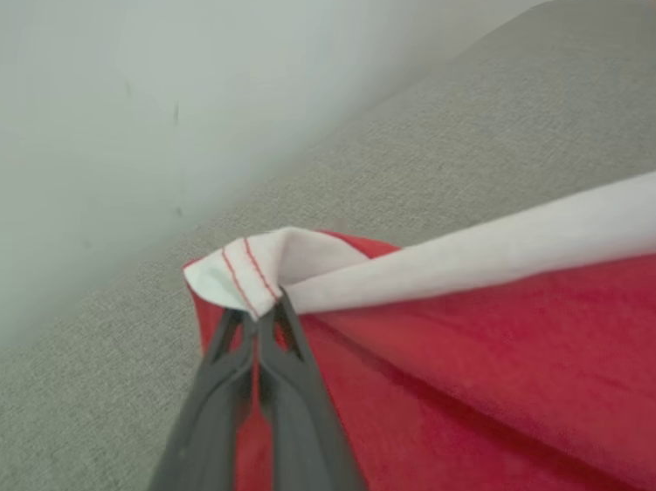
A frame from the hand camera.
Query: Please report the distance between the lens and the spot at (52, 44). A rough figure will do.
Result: about 245 millimetres
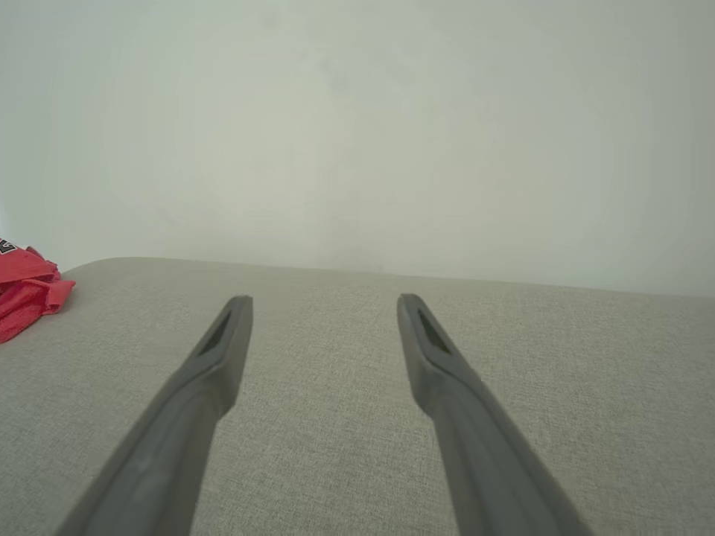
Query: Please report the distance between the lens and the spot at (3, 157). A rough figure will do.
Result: about 784 millimetres
